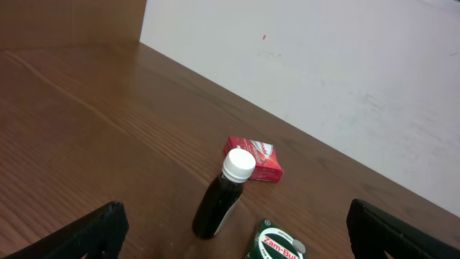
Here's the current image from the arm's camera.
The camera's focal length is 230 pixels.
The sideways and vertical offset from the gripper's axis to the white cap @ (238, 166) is 7 millimetres right and 53 millimetres down.
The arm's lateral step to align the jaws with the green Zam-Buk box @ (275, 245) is 50 millimetres right.
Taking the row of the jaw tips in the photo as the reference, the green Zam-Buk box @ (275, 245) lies below it.
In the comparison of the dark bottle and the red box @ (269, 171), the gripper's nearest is the dark bottle.
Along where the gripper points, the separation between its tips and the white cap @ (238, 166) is 109 millimetres.
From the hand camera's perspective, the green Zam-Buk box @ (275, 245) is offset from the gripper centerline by 161 millimetres down.
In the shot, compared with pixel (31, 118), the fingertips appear lower.
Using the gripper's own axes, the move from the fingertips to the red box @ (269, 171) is 60 millimetres right, 153 millimetres down and 238 millimetres forward.
